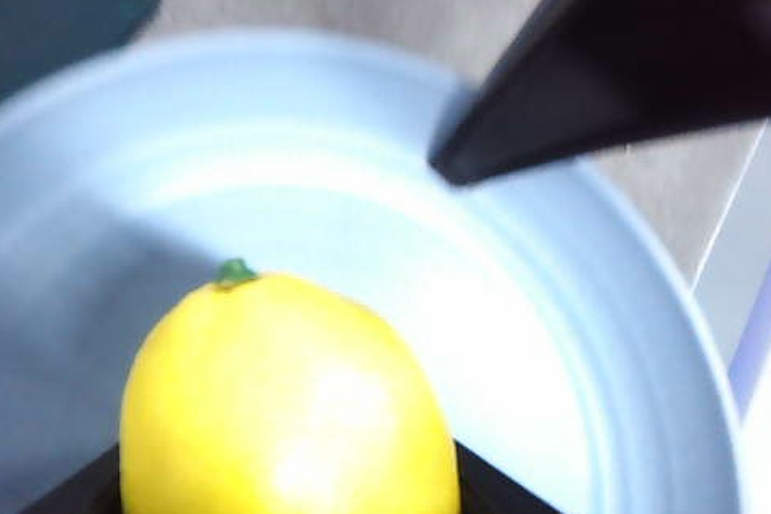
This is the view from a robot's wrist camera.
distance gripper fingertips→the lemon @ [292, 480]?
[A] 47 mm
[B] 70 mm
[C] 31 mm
[C] 31 mm
